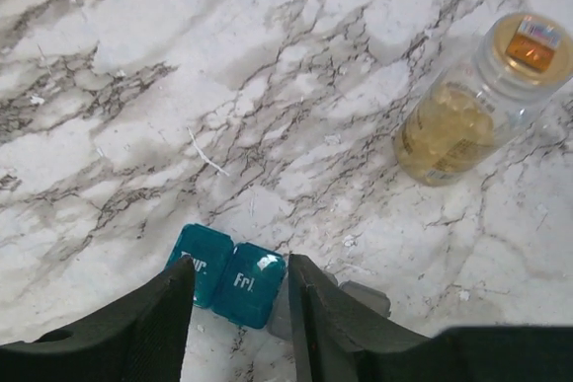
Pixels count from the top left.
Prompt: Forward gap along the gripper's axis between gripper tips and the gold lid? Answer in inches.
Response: Around 2.7 inches.

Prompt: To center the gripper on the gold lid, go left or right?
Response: Right.

